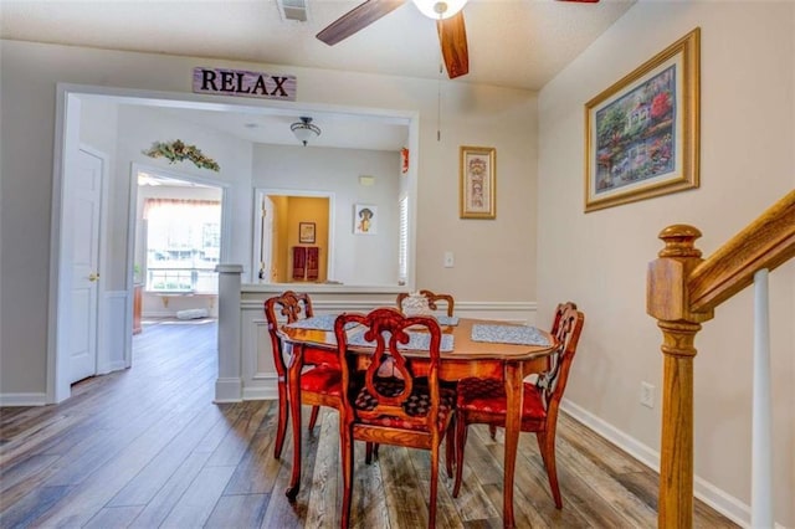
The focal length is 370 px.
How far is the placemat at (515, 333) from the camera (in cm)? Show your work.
Edge pixels: (470, 332), (548, 337)
Physical span ~ 38.1 cm
Apparent span = sqrt((548 - 470)**2 + (337 - 332)**2) = 78 px
Distance = focal length * physical span / apparent span = 370 * 38.1 / 78 = 180.7 cm
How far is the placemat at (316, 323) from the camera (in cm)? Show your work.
Edge pixels: (286, 325), (356, 324)
Physical span ~ 37.8 cm
Apparent span = sqrt((356 - 286)**2 + (325 - 324)**2) = 70 px
Distance = focal length * physical span / apparent span = 370 * 37.8 / 70 = 199.8 cm
